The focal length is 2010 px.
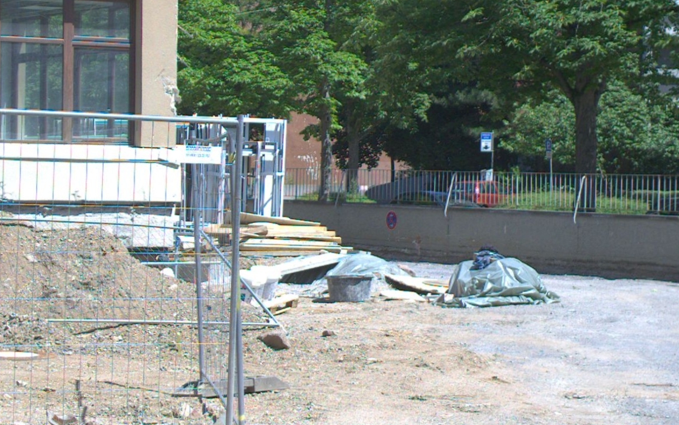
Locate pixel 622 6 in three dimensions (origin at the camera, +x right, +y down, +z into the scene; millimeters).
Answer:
(6366, -4602, 45747)

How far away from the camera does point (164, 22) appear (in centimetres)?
3341

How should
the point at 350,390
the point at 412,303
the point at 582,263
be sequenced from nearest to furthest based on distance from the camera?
the point at 350,390, the point at 412,303, the point at 582,263

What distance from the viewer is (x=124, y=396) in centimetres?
1502

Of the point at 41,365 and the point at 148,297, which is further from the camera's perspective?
the point at 148,297

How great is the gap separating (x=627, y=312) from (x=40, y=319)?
10.7m

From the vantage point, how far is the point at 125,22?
33.3 meters

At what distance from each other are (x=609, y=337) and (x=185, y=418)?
9.62m

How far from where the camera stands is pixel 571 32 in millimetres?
41870

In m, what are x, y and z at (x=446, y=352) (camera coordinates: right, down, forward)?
(1.08, 1.41, 20.38)

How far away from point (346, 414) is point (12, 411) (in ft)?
7.76

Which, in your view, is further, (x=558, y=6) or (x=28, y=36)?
(x=558, y=6)

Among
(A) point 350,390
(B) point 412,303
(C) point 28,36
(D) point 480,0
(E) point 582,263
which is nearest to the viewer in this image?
(A) point 350,390

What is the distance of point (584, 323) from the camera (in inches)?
948

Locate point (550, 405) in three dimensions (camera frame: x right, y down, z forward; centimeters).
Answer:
(165, 150, 1584)

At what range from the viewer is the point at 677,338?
22.7 m

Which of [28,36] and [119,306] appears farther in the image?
[28,36]

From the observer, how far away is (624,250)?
3809cm

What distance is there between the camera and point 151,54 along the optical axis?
3352cm

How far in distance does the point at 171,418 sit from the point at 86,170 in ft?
63.5

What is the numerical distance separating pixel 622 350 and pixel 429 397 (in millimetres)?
5973

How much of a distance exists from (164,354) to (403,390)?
3176 millimetres

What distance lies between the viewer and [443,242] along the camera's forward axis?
42.8 m
